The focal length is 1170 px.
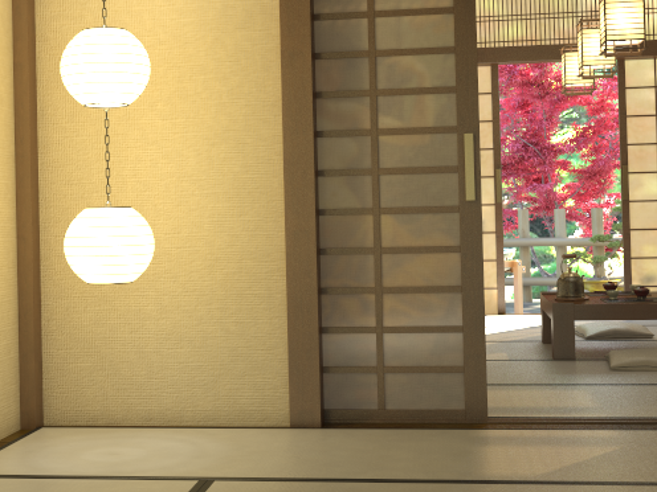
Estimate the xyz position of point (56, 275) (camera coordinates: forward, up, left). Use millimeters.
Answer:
(5408, -139, 1264)

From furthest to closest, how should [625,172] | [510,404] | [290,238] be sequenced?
[625,172] > [510,404] > [290,238]

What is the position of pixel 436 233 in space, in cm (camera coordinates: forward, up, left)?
(535, 6, -49)

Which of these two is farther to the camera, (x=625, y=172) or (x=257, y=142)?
(x=625, y=172)

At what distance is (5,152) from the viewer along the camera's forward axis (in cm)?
520

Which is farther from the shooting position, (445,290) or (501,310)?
(501,310)

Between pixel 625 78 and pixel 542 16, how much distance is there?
3.01ft

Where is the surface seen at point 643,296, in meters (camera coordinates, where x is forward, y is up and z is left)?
(7.52, -0.31, -1.97)

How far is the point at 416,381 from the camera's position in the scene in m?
5.38

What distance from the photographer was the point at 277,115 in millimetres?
5274

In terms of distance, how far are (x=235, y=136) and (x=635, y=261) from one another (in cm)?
609

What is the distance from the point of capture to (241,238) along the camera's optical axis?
5.31 meters

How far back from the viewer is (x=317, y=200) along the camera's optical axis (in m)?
5.30

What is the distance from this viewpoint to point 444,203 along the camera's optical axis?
17.5 ft

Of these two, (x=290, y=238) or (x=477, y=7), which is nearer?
(x=290, y=238)

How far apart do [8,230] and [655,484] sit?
9.56 ft

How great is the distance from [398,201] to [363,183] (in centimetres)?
18

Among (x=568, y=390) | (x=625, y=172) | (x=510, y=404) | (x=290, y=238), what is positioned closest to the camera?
(x=290, y=238)

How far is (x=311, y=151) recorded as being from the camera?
17.1 ft

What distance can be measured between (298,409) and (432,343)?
2.21 feet

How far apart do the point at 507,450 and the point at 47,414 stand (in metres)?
2.14

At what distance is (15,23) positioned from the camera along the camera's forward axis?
529 centimetres

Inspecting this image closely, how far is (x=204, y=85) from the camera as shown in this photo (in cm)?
531
